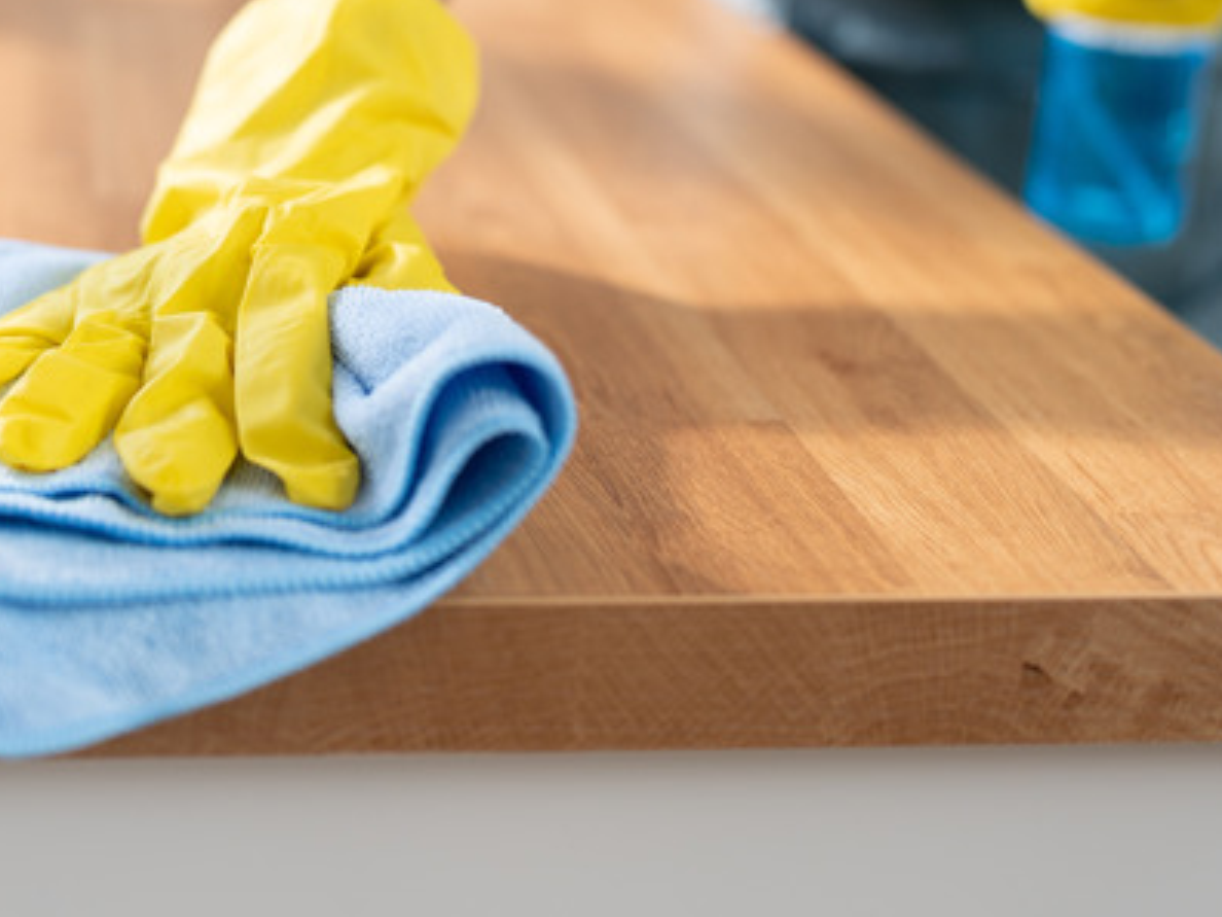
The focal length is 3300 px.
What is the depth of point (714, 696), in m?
0.954
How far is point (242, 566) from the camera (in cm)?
94.0
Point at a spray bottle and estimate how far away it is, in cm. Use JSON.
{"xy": [1127, 63], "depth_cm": 157.1}
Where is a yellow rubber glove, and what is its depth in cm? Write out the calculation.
Pixel: (239, 254)
Endpoints: (66, 464), (436, 1)
Size in pixels = sqrt((436 - 66)**2 + (464 - 1)**2) = 593 px
Real size ~ 19.3 cm
Depth = focal length * real size / size in pixels = 3300 * 19.3 / 593 = 107.4 cm
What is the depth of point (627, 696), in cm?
95.2
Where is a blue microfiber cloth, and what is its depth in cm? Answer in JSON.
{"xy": [57, 548], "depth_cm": 94.7}
